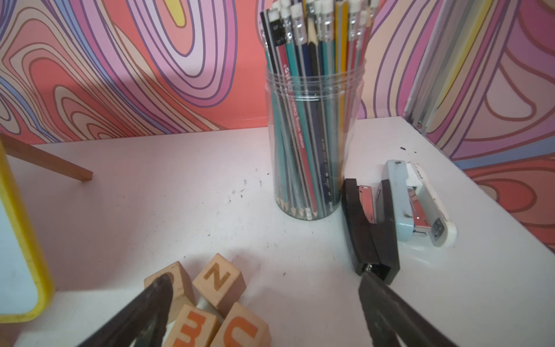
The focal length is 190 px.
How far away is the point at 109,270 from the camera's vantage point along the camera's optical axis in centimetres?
20.7

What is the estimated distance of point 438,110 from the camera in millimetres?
371

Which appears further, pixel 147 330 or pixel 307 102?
pixel 307 102

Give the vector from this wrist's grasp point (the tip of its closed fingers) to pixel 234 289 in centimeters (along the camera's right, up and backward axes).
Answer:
(-3.0, -4.2, -7.1)

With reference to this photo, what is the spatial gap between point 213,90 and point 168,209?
0.253m

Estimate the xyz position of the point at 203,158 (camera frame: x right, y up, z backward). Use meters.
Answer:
(-0.118, 0.025, -0.349)

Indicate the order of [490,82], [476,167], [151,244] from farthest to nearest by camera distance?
[476,167]
[490,82]
[151,244]

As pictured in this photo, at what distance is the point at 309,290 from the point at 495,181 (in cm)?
32.7

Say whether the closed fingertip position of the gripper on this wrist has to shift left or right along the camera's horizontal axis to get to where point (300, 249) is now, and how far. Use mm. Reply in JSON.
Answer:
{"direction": "right", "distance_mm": 33}

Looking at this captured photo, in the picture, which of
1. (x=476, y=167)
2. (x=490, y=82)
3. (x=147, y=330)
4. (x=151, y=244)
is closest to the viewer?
(x=147, y=330)

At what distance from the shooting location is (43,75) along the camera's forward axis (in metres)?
0.390

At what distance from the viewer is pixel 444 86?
35.2 centimetres

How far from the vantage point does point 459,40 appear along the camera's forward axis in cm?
31.8

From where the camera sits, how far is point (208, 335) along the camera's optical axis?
13.4 centimetres

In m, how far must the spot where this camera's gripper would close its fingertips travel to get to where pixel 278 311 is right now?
0.095

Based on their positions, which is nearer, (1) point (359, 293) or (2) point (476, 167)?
(1) point (359, 293)

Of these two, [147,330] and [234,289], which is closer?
[147,330]

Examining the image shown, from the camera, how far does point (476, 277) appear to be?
0.576 ft

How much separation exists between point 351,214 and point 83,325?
0.872 feet

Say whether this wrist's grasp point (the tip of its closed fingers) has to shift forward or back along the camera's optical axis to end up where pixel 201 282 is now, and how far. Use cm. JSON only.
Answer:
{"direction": "forward", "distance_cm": 6.7}

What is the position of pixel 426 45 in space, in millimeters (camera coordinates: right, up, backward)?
(291, 220, -357)

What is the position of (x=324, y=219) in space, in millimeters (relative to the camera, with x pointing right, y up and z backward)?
(67, -52, -235)

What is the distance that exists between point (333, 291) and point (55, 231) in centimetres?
34.7

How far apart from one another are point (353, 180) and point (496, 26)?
299mm

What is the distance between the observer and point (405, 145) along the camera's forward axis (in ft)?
1.085

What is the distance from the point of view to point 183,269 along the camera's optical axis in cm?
18.5

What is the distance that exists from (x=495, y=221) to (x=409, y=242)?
4.07 inches
